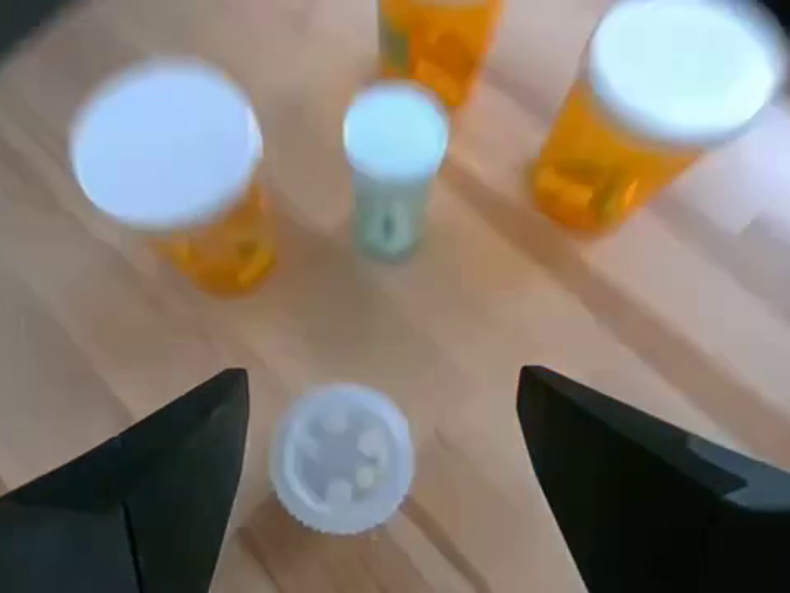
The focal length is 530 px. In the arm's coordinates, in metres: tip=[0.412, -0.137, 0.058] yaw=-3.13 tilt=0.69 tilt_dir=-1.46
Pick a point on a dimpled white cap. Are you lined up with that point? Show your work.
Dimpled white cap: pixel (341, 457)
Going straight down, the gripper lands at: (393, 391)
Gap right in the picture: about -0.011 m
Gap up in the picture: about -0.014 m
Picture right, in the arm's axes = (cos(yaw), sin(yaw)) = (cos(-3.13), sin(-3.13)) = (-1.000, -0.012)
Picture up, in the arm's axes = (-sin(yaw), cos(yaw)) = (0.012, -1.000)
Move = gap right * picture right + gap up * picture up = -0.011 * (-1.000, -0.012) + (-0.014) * (0.012, -1.000) = (0.011, 0.014) m
Target = tip + move = (0.412, -0.137) + (0.011, 0.014) = (0.423, -0.123) m
Distance to move = sqrt(0.011^2 + 0.014^2) = 0.018 m
Lined up (within 0.02 m)? 0.018 < 0.02, so yes
